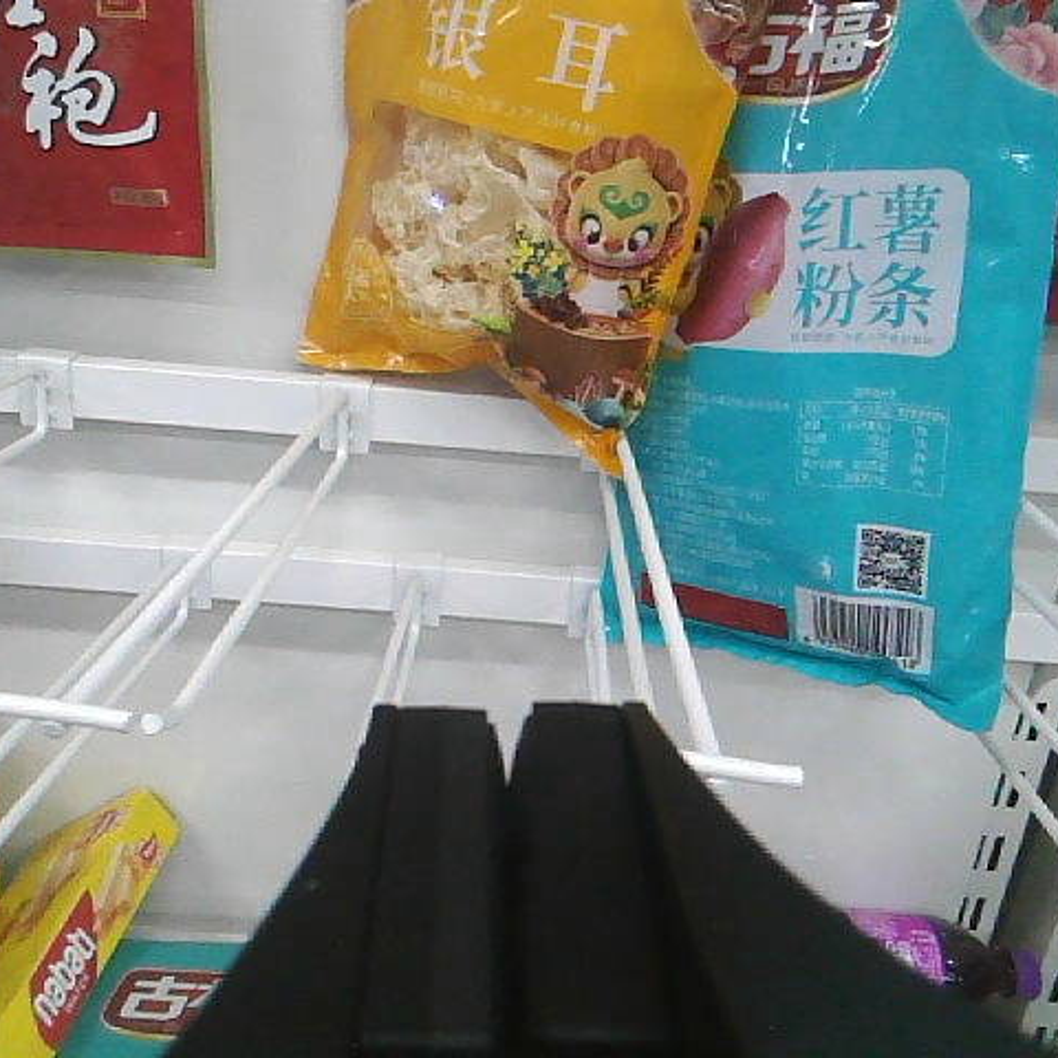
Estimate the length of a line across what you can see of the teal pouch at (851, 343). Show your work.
True span ~ 13.9 cm
Edge pixels: (678, 323), (1034, 366)
Span in pixels = sqrt((1034 - 678)**2 + (366 - 323)**2) = 359 px
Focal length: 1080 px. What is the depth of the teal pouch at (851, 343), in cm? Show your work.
Distance = focal length * true span / span in pixels = 1080 * 13.9 / 359 = 41.8 cm
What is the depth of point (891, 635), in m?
0.466
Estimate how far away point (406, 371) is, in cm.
53.8
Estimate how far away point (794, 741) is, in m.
0.651
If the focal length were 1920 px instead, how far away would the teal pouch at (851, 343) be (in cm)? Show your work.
Distance = focal length * true span / span in pixels = 1920 * 13.9 / 359 = 74.3 cm
